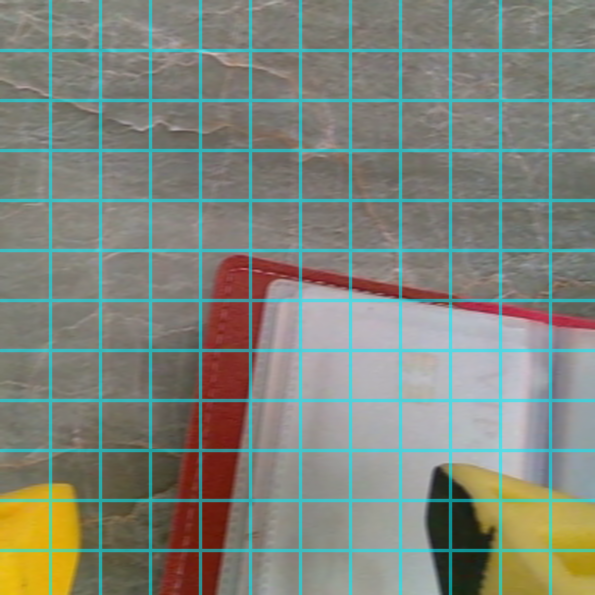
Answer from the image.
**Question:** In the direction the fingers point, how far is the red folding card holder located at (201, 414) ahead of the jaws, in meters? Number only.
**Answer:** 0.035

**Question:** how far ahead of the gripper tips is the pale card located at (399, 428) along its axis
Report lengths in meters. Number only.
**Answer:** 0.032

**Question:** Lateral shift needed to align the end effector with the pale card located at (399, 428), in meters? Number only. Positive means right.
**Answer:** 0.033

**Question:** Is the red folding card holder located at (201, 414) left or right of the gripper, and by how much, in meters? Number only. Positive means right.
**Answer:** -0.012

